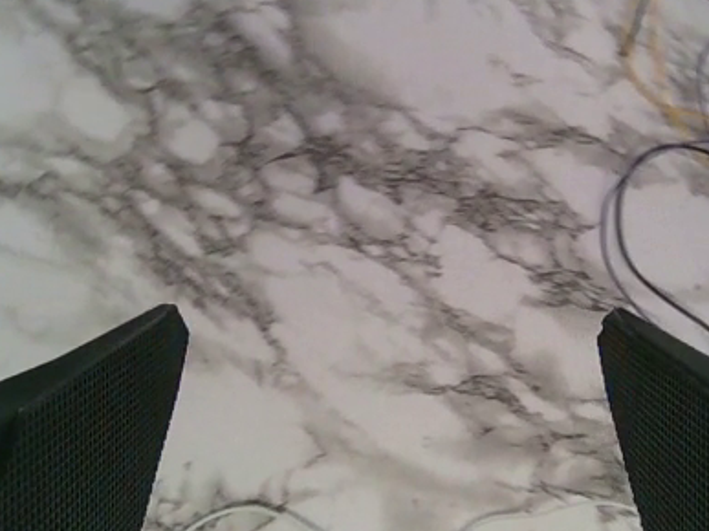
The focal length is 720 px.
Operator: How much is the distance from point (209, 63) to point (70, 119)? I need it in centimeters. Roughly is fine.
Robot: 7 cm
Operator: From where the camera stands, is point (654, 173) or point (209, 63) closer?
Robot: Point (209, 63)
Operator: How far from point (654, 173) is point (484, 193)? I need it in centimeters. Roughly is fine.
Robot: 12 cm
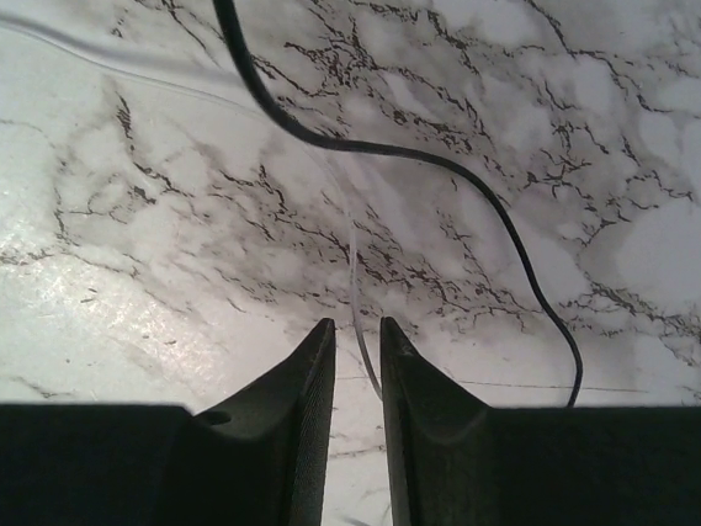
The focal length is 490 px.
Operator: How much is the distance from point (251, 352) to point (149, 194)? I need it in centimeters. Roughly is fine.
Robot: 6 cm
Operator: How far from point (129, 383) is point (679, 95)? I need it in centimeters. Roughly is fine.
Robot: 21 cm
